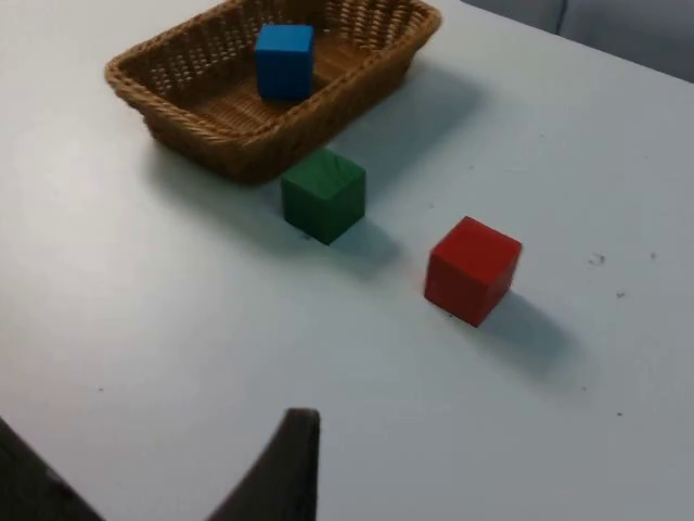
The z-distance from the camera to point (264,252) is fifty-four centimetres.
Measured from the camera, point (232,204) is fifty-eight centimetres away.
Looking through the camera, point (125,137) is about sixty-five centimetres away.
In this photo, of point (539,132) and point (251,241), the more distant one is point (539,132).
Measured from the camera, point (398,484) is forty-one centimetres away.
The distance of point (251,241) from point (539,132) is about thirty-one centimetres.
In the real scene, point (125,137) and point (264,252) are separated by twenty-one centimetres, point to point.
The distance separating point (398,484) and point (523,118) is roughly forty-one centimetres.
